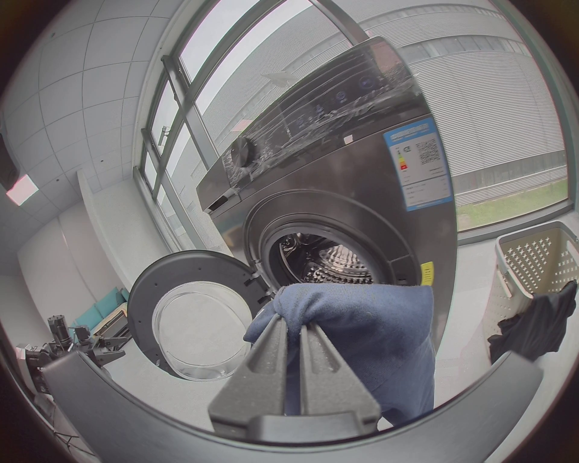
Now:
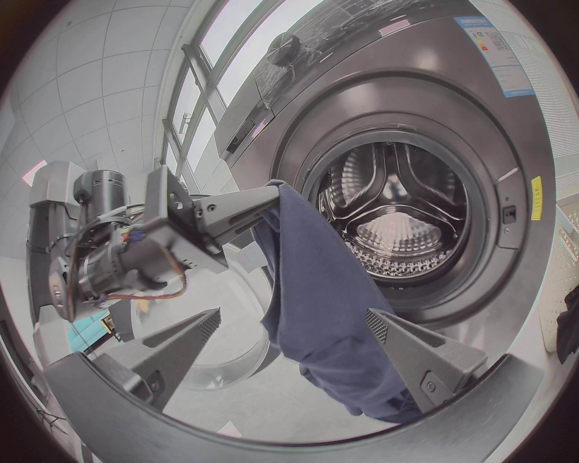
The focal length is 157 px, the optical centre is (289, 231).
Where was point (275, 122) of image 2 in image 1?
[242, 204]
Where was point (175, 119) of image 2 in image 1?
[154, 130]
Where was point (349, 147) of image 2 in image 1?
[291, 232]
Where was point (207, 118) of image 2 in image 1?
[185, 133]
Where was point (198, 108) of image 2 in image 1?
[177, 123]
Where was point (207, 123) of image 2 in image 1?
[186, 137]
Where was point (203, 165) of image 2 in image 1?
[183, 177]
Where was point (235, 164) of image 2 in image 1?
[216, 218]
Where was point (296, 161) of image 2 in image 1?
[259, 230]
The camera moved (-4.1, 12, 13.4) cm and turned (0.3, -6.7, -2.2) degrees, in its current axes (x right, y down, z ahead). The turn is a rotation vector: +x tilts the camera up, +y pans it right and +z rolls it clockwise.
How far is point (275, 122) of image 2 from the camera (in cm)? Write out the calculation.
Match in image 1: (242, 204)
Lens distortion: too large to triangulate
Depth ≈ 23.4 cm
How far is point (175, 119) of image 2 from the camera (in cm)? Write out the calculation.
Match in image 1: (154, 130)
Lens distortion: too large to triangulate
Depth ≈ 188.3 cm
